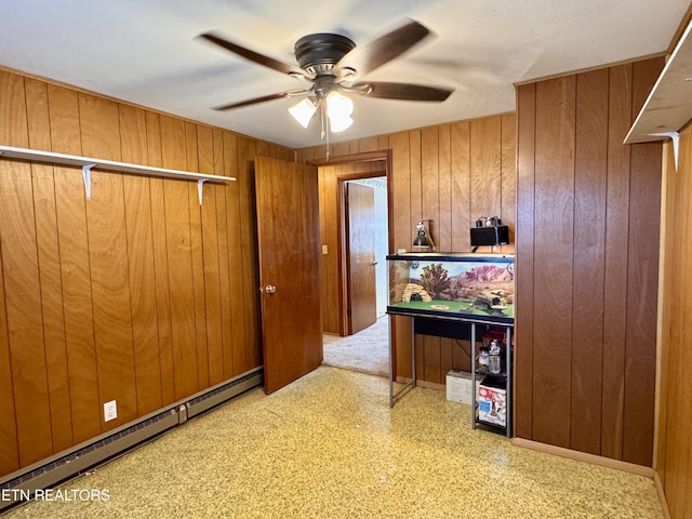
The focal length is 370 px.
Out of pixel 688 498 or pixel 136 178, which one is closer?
pixel 688 498

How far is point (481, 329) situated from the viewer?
294 centimetres

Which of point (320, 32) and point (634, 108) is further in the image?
point (634, 108)

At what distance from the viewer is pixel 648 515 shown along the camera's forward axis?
5.91ft

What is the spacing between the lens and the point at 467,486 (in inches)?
80.3

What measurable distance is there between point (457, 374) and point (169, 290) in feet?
7.75

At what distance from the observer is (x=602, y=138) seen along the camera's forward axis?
6.88 feet

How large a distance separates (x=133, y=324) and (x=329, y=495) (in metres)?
1.65

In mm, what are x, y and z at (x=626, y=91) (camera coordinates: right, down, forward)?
(1541, -923, 2037)

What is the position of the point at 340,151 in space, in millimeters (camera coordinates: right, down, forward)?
(-59, -1073, 3701)

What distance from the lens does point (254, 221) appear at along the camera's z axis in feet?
11.3

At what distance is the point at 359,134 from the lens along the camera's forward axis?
11.2 feet

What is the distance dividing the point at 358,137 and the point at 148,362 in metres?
2.56

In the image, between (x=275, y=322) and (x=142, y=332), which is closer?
(x=142, y=332)

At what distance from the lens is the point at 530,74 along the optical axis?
2146 mm

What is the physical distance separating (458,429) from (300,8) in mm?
2662

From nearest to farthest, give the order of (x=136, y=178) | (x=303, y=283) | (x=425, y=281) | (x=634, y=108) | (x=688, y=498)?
(x=688, y=498) < (x=634, y=108) < (x=136, y=178) < (x=425, y=281) < (x=303, y=283)

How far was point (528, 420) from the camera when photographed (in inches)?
93.8

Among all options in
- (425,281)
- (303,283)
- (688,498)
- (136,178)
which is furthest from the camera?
(303,283)

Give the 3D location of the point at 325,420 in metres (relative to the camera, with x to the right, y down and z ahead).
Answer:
(-0.15, 1.21, 2.80)

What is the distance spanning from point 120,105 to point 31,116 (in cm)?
51

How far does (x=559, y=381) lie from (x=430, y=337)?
1172mm

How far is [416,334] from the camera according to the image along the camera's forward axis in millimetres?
3346
